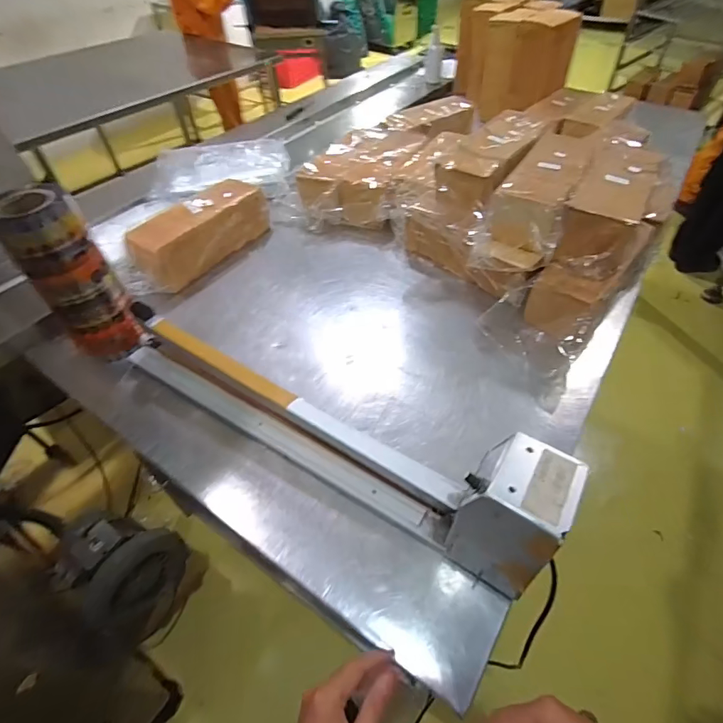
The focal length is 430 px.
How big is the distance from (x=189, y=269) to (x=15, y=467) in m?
1.278

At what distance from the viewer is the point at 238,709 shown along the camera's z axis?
136.6cm

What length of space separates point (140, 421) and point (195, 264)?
1.289 ft

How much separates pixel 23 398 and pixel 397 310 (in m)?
1.067

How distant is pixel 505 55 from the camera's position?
4.763 ft

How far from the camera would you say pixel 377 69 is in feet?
6.514

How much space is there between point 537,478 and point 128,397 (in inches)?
28.83

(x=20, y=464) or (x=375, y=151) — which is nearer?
(x=375, y=151)

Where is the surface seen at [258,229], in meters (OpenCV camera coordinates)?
(-0.270, -0.354, 1.139)

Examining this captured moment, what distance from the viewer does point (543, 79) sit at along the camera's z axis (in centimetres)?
153.5

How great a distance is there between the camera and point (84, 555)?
40.53 inches

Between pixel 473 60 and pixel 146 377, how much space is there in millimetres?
1596

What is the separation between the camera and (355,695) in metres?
0.397

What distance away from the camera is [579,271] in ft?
2.666

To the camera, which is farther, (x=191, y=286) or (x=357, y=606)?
(x=191, y=286)

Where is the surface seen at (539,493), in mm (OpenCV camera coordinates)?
(200, 145, 476)

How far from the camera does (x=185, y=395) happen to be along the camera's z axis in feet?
2.729

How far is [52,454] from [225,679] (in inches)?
40.18

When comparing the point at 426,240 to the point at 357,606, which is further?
the point at 426,240

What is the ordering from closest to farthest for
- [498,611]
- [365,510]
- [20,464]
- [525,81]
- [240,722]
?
[498,611]
[365,510]
[240,722]
[525,81]
[20,464]

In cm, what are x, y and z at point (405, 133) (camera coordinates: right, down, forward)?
(13.9, -70.9, 128.5)

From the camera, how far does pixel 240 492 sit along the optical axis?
716 mm

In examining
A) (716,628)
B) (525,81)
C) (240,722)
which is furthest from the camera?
(525,81)
